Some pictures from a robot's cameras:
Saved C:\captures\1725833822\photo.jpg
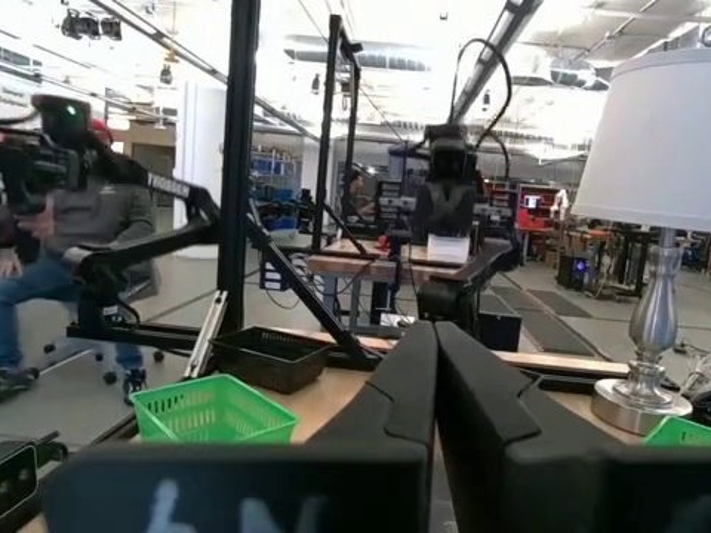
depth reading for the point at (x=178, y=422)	54 cm
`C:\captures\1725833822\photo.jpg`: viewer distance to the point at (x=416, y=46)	512 cm
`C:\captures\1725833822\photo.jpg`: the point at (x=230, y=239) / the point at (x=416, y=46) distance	498 cm
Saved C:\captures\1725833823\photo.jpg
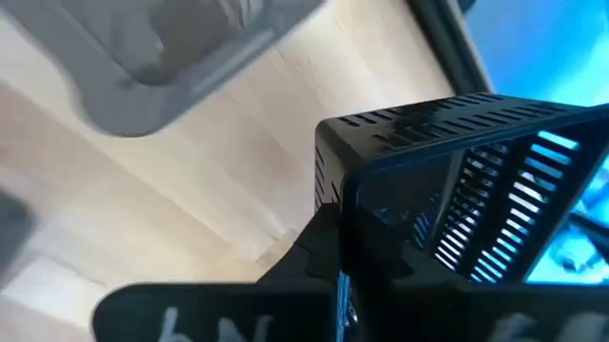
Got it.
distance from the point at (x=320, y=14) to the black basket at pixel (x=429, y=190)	15 cm
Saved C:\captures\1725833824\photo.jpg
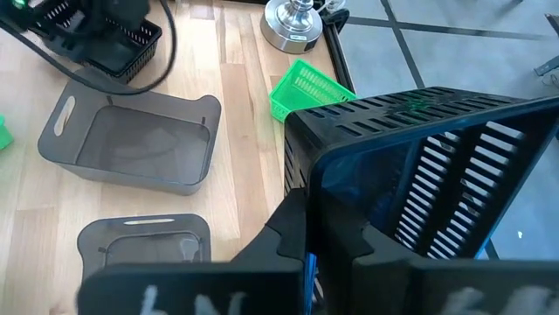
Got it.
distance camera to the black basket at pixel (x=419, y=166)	18 cm
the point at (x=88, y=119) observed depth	43 cm
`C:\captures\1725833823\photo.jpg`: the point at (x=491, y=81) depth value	28 cm
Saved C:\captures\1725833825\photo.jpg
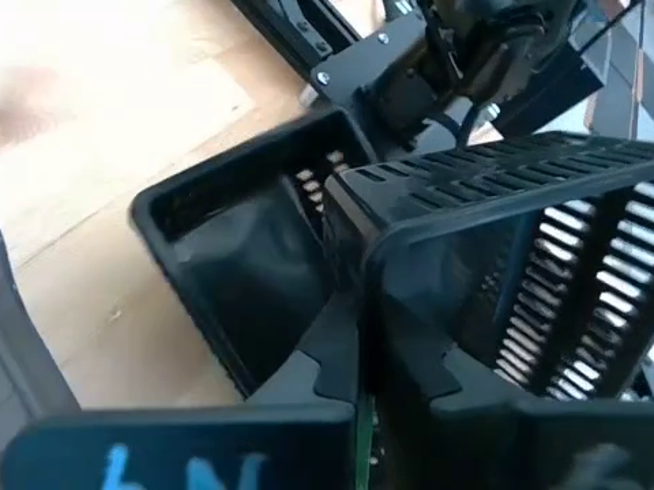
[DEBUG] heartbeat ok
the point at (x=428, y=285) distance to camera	17 cm
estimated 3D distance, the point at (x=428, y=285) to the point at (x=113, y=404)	15 cm
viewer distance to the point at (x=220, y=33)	33 cm
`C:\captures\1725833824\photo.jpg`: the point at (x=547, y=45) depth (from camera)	259 cm
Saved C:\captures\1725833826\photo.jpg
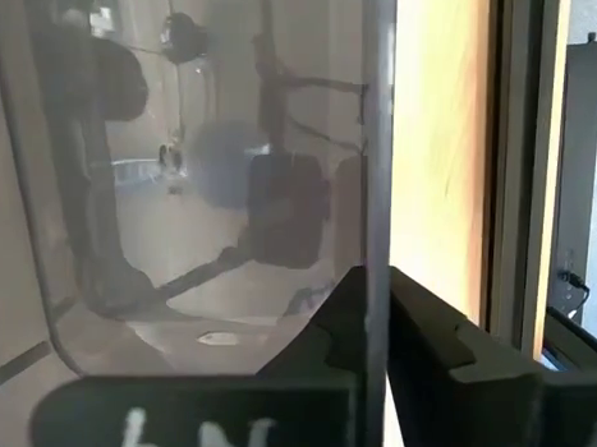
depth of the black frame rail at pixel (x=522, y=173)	18 cm
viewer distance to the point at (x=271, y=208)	19 cm
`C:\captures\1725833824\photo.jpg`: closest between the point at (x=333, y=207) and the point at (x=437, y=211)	the point at (x=333, y=207)
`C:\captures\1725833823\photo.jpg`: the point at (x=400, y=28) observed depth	25 cm
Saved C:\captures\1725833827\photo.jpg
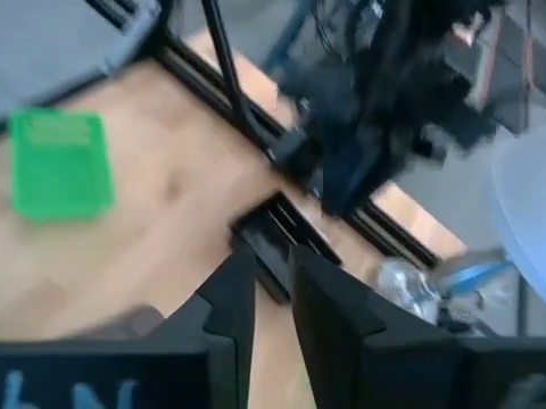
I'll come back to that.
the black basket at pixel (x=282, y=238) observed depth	61 cm
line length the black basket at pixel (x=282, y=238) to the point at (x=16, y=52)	171 cm
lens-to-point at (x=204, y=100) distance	70 cm
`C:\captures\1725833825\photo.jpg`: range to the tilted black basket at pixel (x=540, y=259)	17 cm
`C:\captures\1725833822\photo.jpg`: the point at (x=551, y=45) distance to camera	502 cm
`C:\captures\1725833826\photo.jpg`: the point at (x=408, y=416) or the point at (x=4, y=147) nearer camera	the point at (x=408, y=416)
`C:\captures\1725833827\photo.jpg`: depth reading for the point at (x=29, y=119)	46 cm
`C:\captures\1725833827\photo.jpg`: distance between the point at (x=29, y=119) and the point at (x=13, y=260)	19 cm
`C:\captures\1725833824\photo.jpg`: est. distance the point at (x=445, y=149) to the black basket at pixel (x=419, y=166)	2 cm
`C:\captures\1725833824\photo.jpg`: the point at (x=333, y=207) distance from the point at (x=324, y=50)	61 cm
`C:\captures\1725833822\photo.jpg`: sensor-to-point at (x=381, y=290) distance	326 cm
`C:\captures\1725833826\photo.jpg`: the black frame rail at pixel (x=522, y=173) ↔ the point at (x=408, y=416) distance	14 cm
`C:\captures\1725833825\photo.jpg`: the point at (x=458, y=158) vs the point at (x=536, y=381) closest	the point at (x=458, y=158)
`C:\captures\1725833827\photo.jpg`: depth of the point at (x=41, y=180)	48 cm
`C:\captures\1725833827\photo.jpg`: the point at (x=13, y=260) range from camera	42 cm
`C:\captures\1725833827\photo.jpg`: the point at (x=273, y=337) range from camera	53 cm
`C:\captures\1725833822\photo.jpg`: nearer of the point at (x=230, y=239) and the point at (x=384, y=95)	the point at (x=230, y=239)
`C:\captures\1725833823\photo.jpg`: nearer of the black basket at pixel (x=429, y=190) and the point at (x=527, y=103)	the point at (x=527, y=103)
